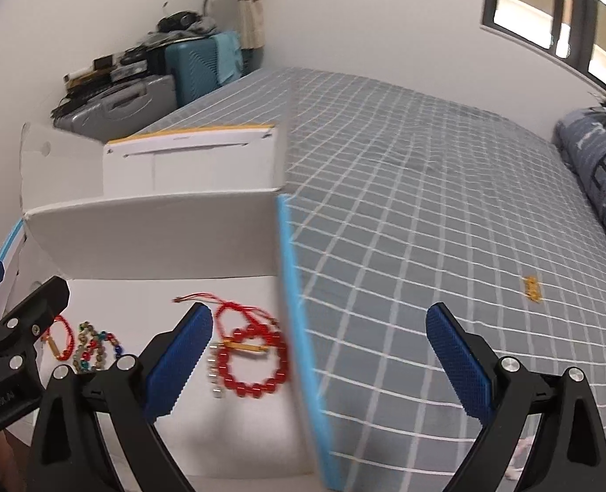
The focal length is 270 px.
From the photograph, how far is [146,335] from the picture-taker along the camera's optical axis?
0.25 metres

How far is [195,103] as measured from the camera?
79.7cm

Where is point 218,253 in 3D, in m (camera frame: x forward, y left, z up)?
(0.281, 0.091, -0.008)

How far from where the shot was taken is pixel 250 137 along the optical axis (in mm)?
437

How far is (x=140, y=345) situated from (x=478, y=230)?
53.5 cm

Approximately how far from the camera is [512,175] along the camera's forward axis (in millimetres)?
601

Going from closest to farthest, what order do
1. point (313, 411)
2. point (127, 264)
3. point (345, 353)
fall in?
1. point (313, 411)
2. point (345, 353)
3. point (127, 264)

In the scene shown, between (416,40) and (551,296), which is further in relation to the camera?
(416,40)

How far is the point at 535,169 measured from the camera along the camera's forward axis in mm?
628

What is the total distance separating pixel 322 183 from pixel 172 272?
30.4 cm

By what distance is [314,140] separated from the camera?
630 millimetres

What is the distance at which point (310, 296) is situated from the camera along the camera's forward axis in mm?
301

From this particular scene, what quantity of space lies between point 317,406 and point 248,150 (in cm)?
41.6

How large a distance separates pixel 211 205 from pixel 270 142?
0.823ft

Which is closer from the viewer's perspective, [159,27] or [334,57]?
[159,27]

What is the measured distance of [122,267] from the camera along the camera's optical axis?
0.910 feet

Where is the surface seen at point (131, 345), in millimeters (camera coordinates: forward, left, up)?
(238, 188, -109)

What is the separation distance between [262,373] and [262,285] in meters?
0.10

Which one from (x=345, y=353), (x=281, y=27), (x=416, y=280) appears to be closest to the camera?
(x=345, y=353)

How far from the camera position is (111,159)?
0.40 m

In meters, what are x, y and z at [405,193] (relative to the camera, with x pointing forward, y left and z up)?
(0.480, -0.194, 0.098)

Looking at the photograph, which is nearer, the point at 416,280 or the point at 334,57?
the point at 416,280

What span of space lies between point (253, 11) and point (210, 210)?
116.2 cm
